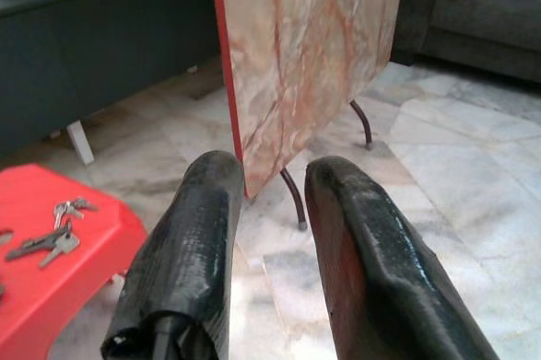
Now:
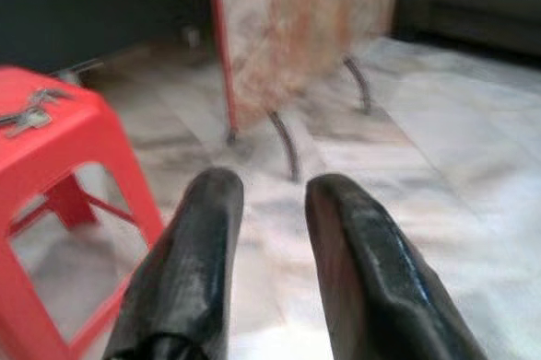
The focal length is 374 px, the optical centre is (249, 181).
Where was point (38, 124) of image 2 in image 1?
[67, 249]
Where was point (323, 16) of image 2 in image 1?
[327, 72]
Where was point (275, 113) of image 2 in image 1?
[282, 169]
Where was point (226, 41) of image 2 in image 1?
[237, 123]
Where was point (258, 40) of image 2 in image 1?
[267, 114]
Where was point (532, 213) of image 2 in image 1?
[532, 258]
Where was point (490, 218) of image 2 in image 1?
[492, 265]
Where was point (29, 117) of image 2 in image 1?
[59, 241]
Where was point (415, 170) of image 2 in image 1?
[417, 213]
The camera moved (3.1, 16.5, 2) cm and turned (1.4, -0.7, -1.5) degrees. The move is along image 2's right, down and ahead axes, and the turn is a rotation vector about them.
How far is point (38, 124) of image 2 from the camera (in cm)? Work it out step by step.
Same point in image 1: (67, 249)
Lens distortion: small
Corrected for the turn = (67, 249) rotated by (-1.4, 0.7, 1.5) degrees = (70, 253)
Disparity in y = 253 - 124 = 129 px
Pixels from centre = 253 - 181 = 72 px
Depth = (focal length * move down - pixels from centre * move ahead) / disparity = (374 * 16.5 - 72 * 2) / 129 = (6171 - 144) / 129 = 6027 / 129 = 46.7 cm
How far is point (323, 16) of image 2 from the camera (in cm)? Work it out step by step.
Same point in image 1: (327, 72)
Lens distortion: small
Corrected for the turn = (327, 72) rotated by (-1.4, 0.7, 1.5) degrees = (334, 84)
Disparity in y = 84 - 16 = 68 px
Pixels from centre = 84 - 181 = -97 px
Depth = (focal length * move down - pixels from centre * move ahead) / disparity = (374 * 16.5 - (-97) * 2) / 68 = (6171 - (-194)) / 68 = 6365 / 68 = 93.6 cm
